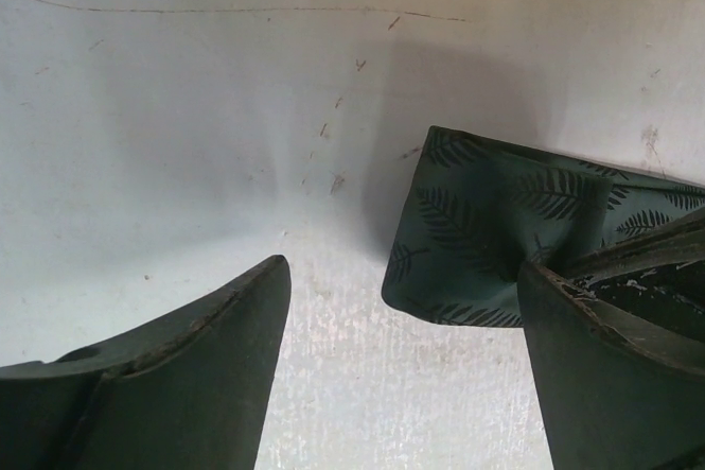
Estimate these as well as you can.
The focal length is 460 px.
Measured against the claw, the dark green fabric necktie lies right.
